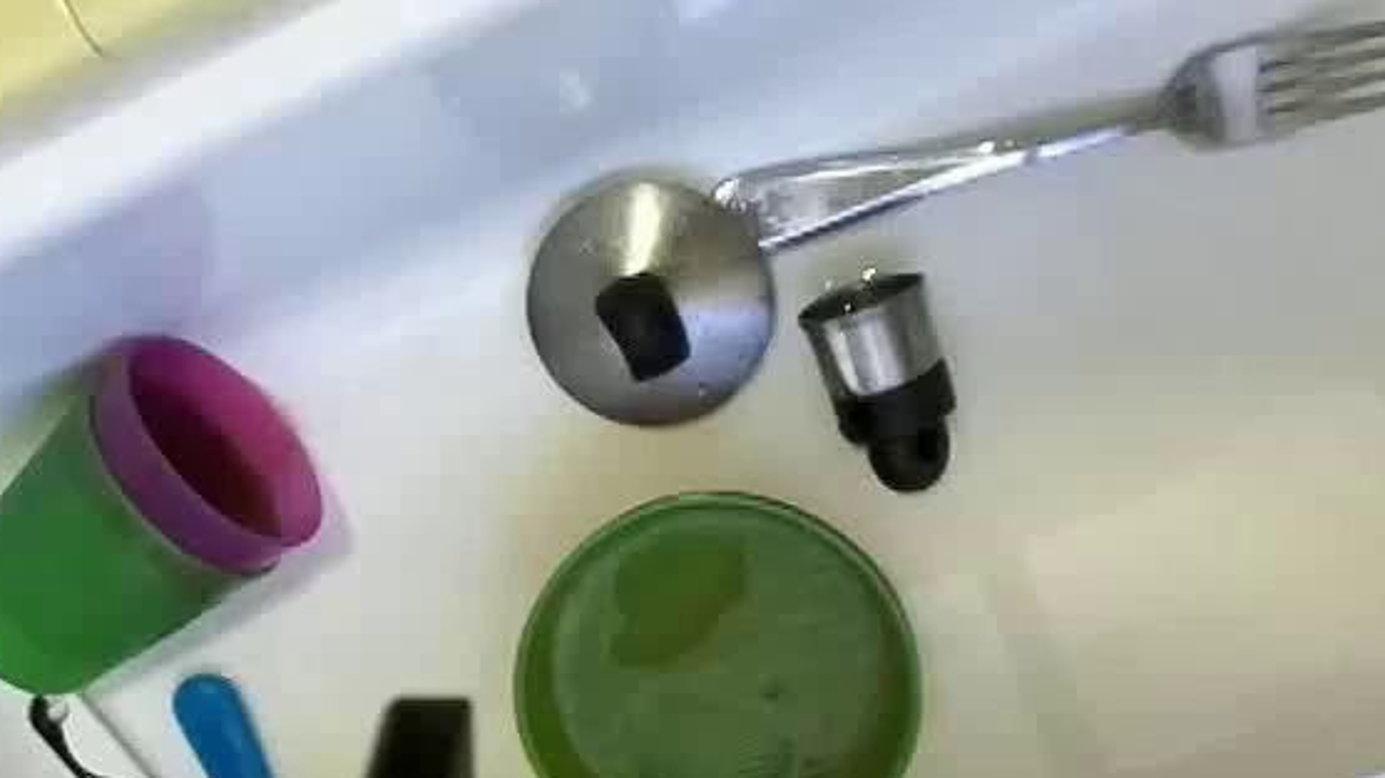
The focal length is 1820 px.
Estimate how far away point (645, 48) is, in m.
0.501
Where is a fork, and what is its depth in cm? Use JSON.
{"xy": [1122, 125], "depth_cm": 52.5}
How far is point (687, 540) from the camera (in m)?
0.542
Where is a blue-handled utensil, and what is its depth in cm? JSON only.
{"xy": [234, 769], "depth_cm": 60.3}
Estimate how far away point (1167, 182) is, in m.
0.533
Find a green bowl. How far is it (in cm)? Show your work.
Location: (719, 687)
Endpoints: (515, 691), (921, 691)
Span in the image = 921 - 515 = 406 px
Physical span ≈ 12.1 cm
Distance = focal length × physical span / span in the image = 1820 × 12.1 / 406 = 54.2 cm
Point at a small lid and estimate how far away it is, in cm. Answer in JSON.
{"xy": [650, 304], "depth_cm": 54.0}
